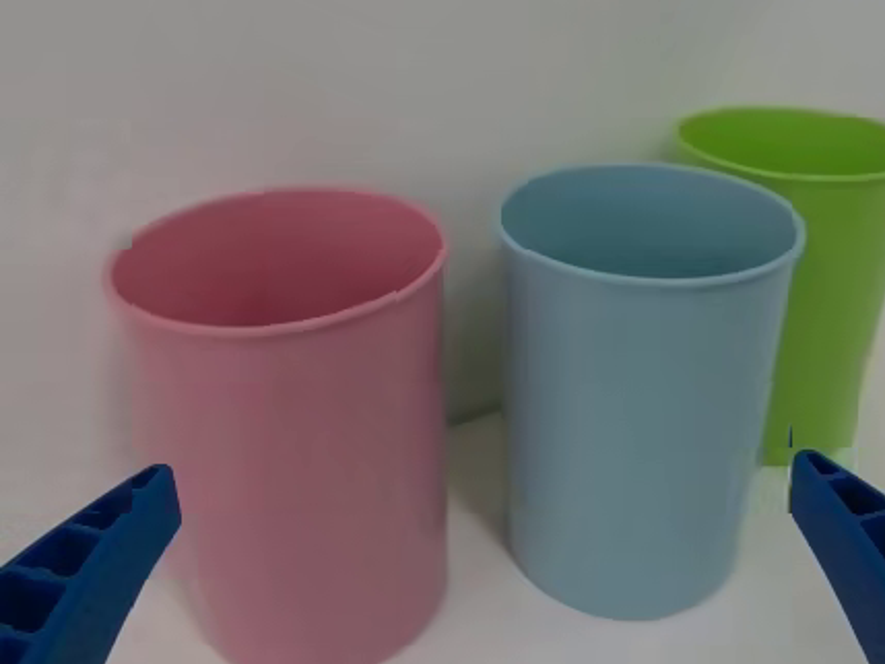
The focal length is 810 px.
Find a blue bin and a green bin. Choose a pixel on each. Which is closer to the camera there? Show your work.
Blue bin: at (646, 384), depth ≈ 39.1 cm
Green bin: at (828, 250), depth ≈ 50.6 cm
Compare the depths: 39.1 < 50.6
Closer: blue bin
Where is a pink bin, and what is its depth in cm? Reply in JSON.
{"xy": [285, 425], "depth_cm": 35.3}
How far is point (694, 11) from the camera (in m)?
0.58
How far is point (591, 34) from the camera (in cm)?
55.1
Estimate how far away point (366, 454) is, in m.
0.38
